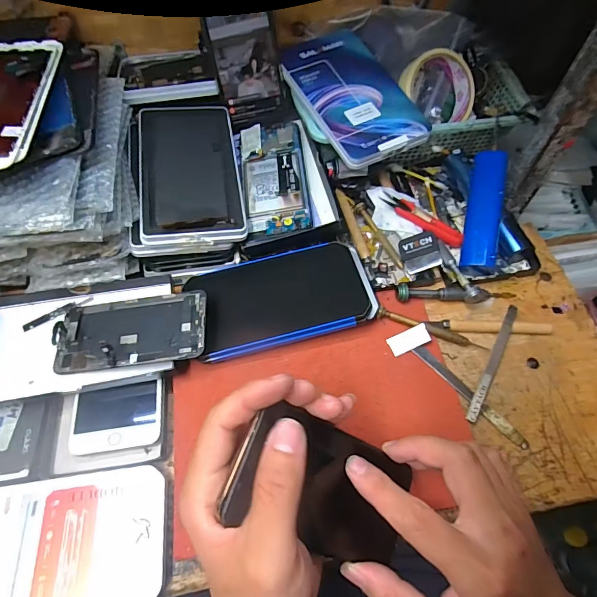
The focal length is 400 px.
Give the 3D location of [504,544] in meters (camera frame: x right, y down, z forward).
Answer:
(0.112, 0.133, 0.216)

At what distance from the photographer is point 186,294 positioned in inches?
14.88

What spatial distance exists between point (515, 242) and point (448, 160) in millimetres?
134

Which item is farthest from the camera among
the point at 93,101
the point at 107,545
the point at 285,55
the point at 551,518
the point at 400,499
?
the point at 551,518

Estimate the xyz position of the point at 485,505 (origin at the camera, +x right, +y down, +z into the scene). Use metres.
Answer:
(0.107, 0.118, 0.228)

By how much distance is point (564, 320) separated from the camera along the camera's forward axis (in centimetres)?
40.3

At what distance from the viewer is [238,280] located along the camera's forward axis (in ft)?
1.320

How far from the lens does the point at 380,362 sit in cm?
37.7

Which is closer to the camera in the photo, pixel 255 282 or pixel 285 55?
pixel 255 282

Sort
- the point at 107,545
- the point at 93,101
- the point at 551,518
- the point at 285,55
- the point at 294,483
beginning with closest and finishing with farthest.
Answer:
the point at 294,483 < the point at 107,545 < the point at 93,101 < the point at 285,55 < the point at 551,518

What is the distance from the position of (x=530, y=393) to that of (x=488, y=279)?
0.398 ft

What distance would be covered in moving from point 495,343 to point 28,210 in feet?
1.364

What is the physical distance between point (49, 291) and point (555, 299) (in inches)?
20.08

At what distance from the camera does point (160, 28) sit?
0.480 metres

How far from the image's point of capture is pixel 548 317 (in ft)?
1.317

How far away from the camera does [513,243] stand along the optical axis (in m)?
0.419

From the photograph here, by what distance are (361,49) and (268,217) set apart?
23.7 cm

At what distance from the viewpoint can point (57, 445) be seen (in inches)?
13.28

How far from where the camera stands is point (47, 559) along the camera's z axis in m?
0.291

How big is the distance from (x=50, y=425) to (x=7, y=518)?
0.072 m

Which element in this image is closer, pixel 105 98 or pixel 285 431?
pixel 285 431

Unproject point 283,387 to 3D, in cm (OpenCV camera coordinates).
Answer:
(-0.8, 4.7, 20.9)
